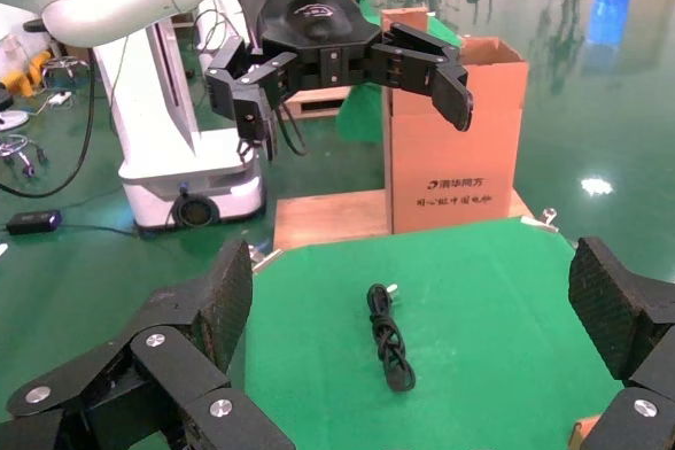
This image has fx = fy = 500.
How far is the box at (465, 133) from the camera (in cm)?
164.9
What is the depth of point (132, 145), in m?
2.247
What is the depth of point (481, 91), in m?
1.529
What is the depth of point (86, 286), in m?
2.172
